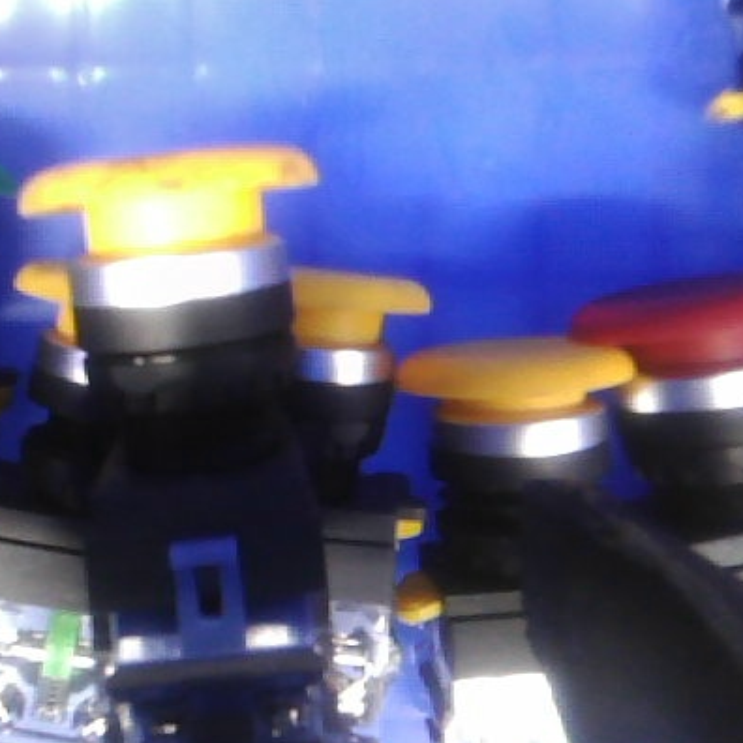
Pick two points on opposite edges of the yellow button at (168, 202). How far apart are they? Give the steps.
True span: about 1.2 cm
Edges: (163, 153), (174, 250)
Apparent span = sqrt((174 - 163)^2 + (250 - 153)^2) = 98 px
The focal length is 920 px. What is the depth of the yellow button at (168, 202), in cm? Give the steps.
Depth = focal length * true span / apparent span = 920 * 1.2 / 98 = 11.3 cm
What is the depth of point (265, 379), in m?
0.120
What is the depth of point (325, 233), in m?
0.177
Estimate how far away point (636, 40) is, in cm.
17.1
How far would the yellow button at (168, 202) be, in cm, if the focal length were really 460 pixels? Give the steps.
Depth = focal length * true span / apparent span = 460 * 1.2 / 98 = 5.6 cm
